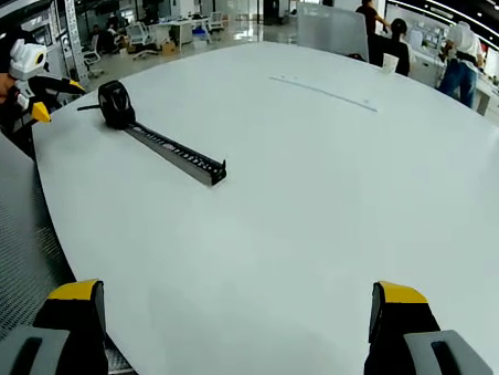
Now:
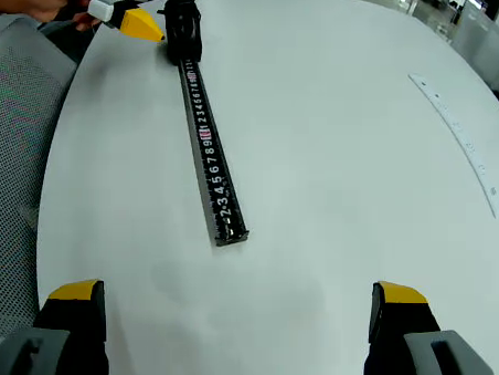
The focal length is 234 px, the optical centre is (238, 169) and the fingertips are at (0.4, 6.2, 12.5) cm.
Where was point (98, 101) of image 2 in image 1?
[70, 164]
